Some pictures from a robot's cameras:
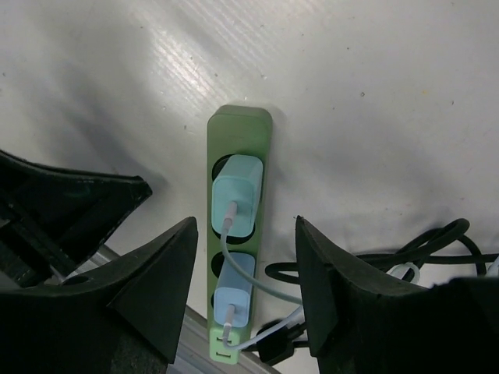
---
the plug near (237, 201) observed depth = 7 in
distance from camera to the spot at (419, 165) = 10 in
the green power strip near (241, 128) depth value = 9 in
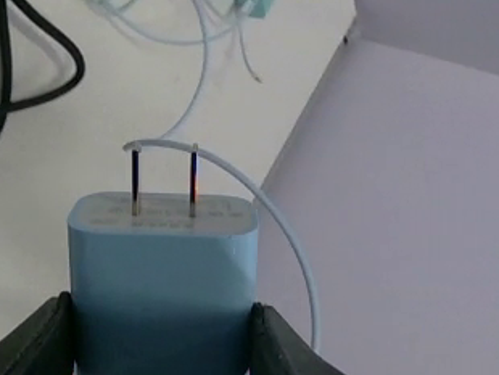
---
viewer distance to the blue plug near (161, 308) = 5 in
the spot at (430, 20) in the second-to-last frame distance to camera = 8 in
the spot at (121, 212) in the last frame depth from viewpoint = 5 in
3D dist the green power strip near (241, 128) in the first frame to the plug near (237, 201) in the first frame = 2 in
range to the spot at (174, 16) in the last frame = 22 in
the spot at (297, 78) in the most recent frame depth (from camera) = 33 in
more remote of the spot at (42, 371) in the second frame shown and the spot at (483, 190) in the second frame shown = the spot at (483, 190) in the second frame shown
